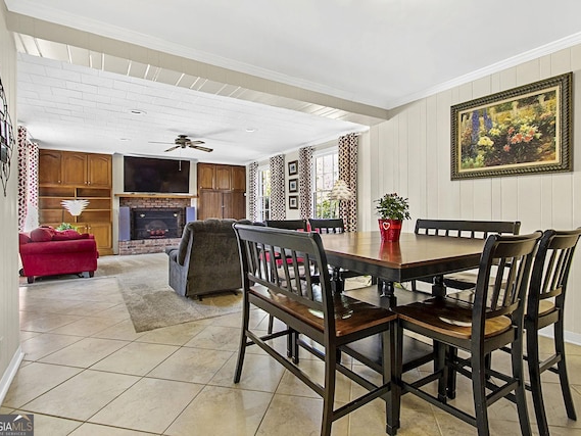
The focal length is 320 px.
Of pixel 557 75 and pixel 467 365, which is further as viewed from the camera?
pixel 557 75

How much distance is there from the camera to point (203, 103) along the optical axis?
14.0 ft

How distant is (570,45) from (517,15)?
28.2 inches

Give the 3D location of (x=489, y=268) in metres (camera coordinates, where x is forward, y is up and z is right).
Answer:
(1.21, -0.19, 0.77)

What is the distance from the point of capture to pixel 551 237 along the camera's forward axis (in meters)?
1.41

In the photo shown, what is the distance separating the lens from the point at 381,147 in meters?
4.47

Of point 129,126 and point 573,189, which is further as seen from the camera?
point 129,126

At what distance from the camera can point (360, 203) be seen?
209 inches

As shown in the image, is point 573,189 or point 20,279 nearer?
point 573,189

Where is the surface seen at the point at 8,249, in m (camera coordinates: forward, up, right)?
(2.16, -0.21, -1.89)

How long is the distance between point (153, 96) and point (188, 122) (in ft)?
3.77

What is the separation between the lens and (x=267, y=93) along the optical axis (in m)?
3.35

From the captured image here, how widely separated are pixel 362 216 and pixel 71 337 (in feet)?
13.5

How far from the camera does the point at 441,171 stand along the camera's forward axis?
3.68 metres

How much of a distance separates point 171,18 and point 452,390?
320cm

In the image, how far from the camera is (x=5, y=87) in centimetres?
211

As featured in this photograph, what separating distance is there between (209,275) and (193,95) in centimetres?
224

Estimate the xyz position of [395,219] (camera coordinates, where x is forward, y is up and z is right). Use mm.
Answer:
(2132, -7, 712)

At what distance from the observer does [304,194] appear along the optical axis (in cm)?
664

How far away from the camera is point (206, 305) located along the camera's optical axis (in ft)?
12.0

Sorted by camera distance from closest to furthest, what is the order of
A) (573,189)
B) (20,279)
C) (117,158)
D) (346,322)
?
(346,322), (573,189), (20,279), (117,158)

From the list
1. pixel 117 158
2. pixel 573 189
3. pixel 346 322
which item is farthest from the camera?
pixel 117 158

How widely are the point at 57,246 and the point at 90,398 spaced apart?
151 inches
